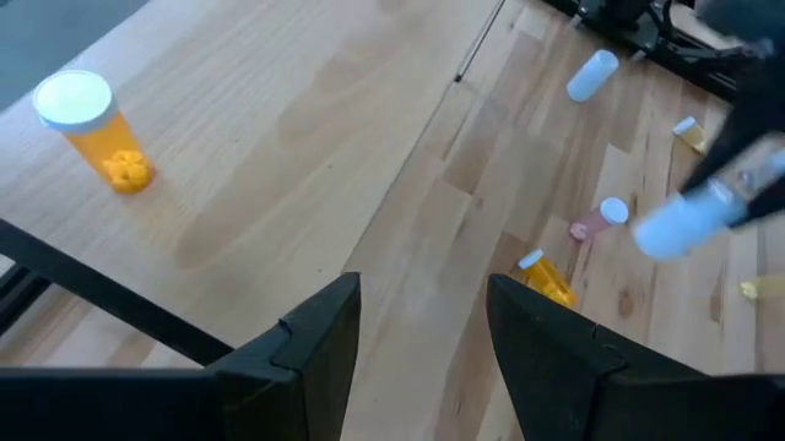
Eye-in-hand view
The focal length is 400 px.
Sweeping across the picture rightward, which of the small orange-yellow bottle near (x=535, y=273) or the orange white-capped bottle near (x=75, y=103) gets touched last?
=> the small orange-yellow bottle
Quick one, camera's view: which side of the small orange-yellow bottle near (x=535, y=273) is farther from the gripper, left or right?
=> right
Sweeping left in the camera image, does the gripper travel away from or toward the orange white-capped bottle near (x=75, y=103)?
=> toward
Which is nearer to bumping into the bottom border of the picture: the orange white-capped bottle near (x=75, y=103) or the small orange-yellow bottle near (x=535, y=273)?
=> the small orange-yellow bottle
